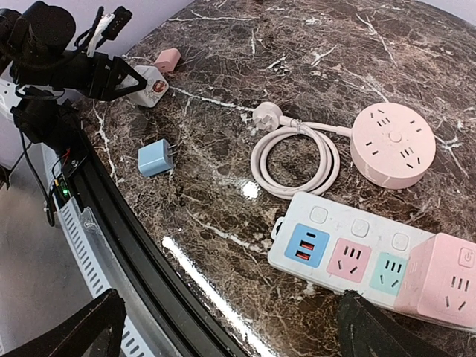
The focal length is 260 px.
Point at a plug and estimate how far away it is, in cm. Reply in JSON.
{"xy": [156, 158], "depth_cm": 33.0}
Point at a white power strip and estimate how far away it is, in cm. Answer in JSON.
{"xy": [372, 245], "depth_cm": 20.0}
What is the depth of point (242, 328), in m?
0.230
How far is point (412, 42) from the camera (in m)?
0.317
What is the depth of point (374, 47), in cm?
33.5
